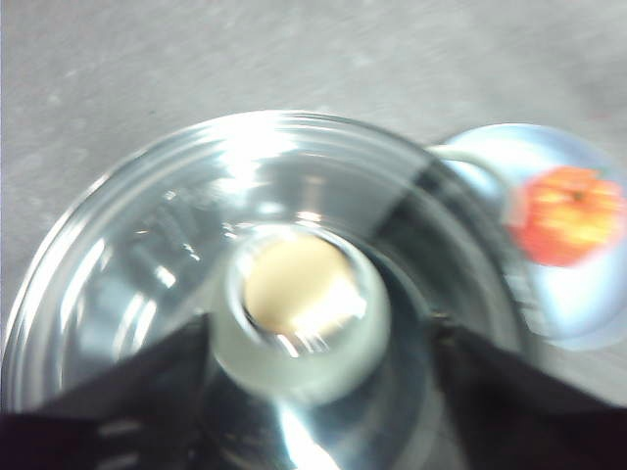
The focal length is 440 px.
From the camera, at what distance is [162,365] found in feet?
0.318

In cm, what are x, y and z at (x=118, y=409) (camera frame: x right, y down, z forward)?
(-3.6, 3.1, 8.0)

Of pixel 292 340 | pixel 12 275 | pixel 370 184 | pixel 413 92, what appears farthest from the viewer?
pixel 413 92

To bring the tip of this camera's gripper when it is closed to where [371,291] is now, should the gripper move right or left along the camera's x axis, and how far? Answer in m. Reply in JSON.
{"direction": "right", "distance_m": 0.019}

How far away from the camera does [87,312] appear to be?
22.2 centimetres

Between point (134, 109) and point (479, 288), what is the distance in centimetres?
34.5

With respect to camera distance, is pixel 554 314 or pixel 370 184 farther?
pixel 554 314

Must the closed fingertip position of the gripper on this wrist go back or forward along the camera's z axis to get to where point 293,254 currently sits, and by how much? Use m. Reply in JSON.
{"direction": "forward", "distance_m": 0.024}

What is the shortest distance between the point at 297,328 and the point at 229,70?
0.361 meters

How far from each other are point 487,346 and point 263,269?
0.256 ft

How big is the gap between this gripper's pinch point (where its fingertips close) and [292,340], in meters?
0.018

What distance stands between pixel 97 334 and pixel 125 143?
0.737ft

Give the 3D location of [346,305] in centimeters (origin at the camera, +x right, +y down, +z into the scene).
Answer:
(0.9, 2.4, 15.1)

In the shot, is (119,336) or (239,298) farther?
(119,336)

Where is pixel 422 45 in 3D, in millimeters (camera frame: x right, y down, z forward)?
(108, -201, 472)

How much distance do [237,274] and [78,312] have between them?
113 millimetres

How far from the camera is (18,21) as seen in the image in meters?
0.452

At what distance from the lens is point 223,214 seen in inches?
10.42

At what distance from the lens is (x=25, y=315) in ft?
0.658

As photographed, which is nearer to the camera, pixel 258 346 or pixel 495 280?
pixel 258 346

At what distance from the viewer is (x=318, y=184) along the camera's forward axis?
0.866 ft

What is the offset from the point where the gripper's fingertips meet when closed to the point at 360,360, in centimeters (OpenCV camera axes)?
(1.5, 1.9, 3.1)

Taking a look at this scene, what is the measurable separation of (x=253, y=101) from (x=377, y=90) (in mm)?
123

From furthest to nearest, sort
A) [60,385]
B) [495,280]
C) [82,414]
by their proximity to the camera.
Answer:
[495,280] > [60,385] > [82,414]

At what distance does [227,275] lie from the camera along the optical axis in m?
0.158

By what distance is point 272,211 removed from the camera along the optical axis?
0.271 metres

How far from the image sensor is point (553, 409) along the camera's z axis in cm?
7.7
